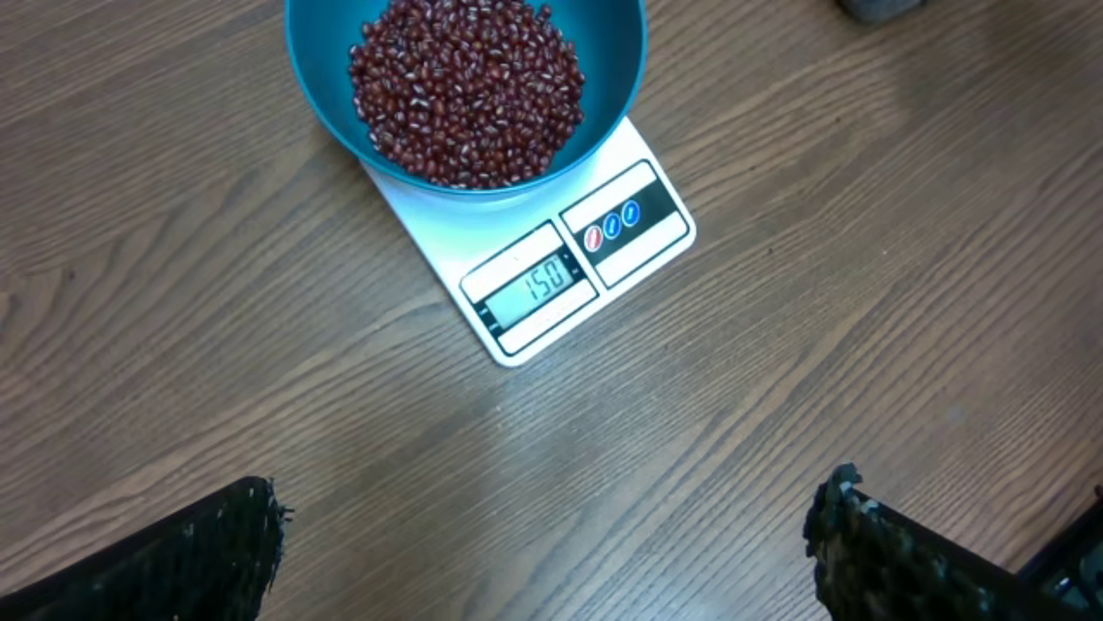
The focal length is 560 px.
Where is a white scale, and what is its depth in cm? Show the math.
Pixel: (542, 252)
Opposite edges: (437, 272), (640, 136)
Span in pixels = √((640 − 437)² + (272 − 136)²) = 244 px
Actual span ≈ 15.1 cm
Depth = focal length × actual span ÷ span in pixels = 560 × 15.1 ÷ 244 = 34.7 cm
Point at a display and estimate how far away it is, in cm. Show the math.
Pixel: (523, 295)
Opposite edges: (495, 315), (565, 266)
Span in pixels = √((565 − 495)² + (315 − 266)²) = 85 px
Actual span ≈ 5.1 cm
Depth = focal length × actual span ÷ span in pixels = 560 × 5.1 ÷ 85 = 33.6 cm
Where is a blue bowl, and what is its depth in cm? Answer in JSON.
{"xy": [610, 49], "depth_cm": 30.0}
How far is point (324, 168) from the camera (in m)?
0.343
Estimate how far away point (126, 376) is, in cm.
31.5
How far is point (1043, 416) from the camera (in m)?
0.391
